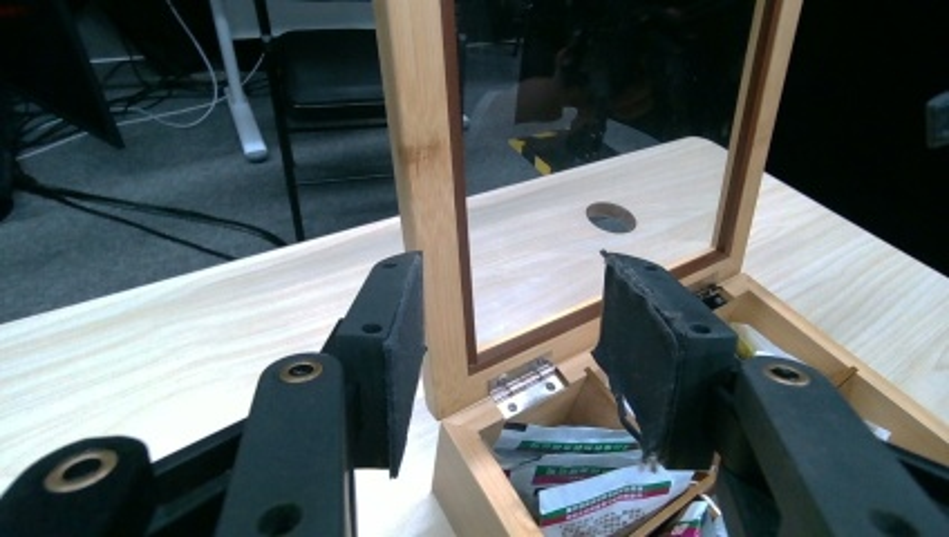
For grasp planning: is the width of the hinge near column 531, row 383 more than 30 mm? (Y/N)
N.
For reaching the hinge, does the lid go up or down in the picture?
Down.
